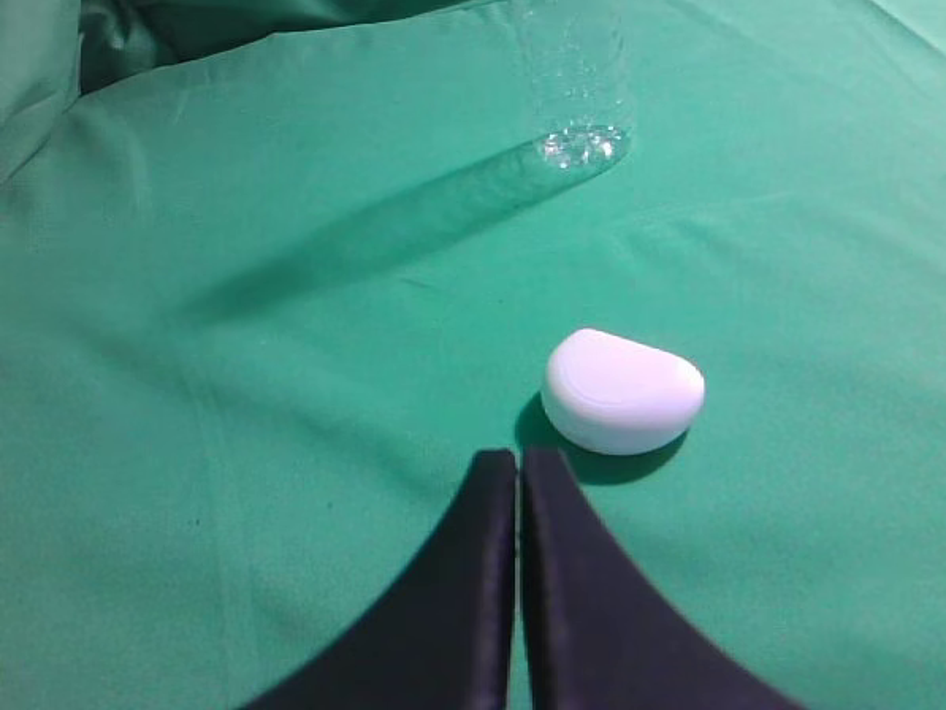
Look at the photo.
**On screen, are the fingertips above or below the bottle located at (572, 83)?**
Below.

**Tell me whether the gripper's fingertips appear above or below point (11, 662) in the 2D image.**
Above.

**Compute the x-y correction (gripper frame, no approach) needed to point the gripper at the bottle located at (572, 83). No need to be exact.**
30 millimetres right and 34 millimetres up.

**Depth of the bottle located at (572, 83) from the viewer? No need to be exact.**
405 millimetres.

